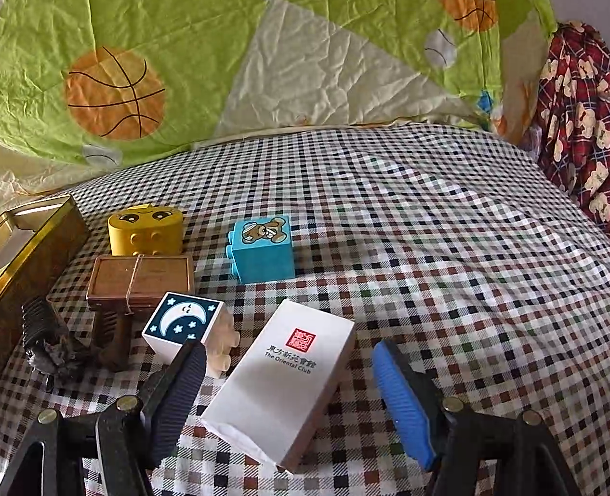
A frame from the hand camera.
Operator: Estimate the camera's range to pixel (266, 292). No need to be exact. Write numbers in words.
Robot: nineteen centimetres
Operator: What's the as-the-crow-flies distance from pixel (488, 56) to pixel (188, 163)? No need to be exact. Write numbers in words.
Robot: fifty centimetres
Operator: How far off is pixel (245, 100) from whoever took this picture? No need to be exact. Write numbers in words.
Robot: thirty-seven centimetres
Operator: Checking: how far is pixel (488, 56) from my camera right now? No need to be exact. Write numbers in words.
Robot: thirty-four centimetres
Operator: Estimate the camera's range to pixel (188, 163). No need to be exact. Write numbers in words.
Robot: thirty-eight centimetres
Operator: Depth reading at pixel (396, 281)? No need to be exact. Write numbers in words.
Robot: nineteen centimetres
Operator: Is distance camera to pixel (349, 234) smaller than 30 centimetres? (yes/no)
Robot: yes
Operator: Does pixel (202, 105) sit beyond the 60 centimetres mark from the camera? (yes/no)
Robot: no
